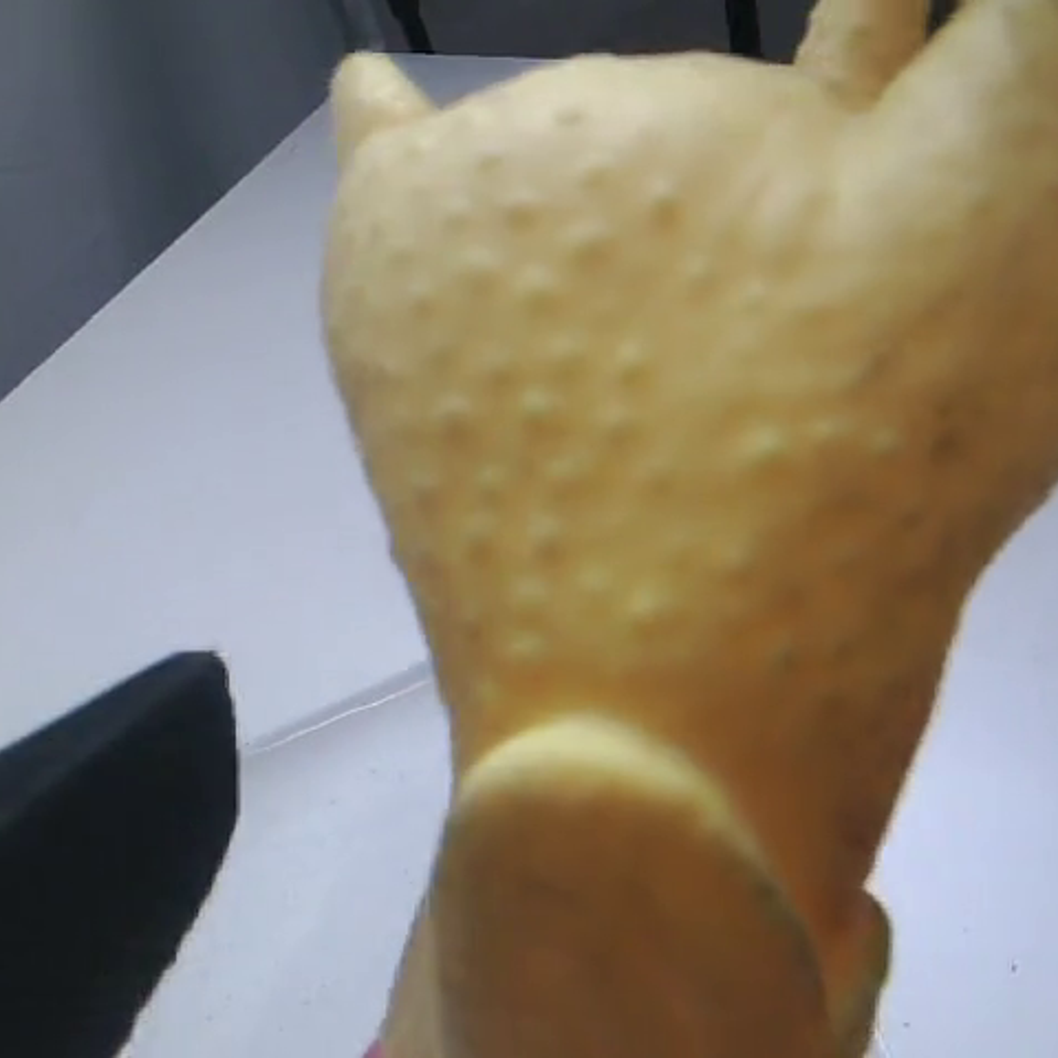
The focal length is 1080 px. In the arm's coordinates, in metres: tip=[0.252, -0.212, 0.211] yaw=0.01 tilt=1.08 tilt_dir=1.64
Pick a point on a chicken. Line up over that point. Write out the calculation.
Chicken: pixel (719, 466)
Where the gripper would land: (665, 769)
Gap right in the picture ≈ 0.010 m
Gap up in the picture ≈ -0.002 m
Picture right, in the arm's axes = (cos(yaw), sin(yaw)) = (cos(0.01), sin(0.01)) = (1.000, 0.010)
Picture up, in the arm's axes = (-sin(yaw), cos(yaw)) = (-0.010, 1.000)
Move = gap right × picture right + gap up × picture up = 0.010 × (1.000, 0.010) + (-0.002) × (-0.010, 1.000) = (0.010, -0.002) m
Goal = tip + move = (0.252, -0.212) + (0.010, -0.002) = (0.262, -0.214) m
Distance to move = √(0.010² + (-0.002)²) = 0.010 m
Lined up already (within 0.02 m)? 0.010 < 0.02, so yes
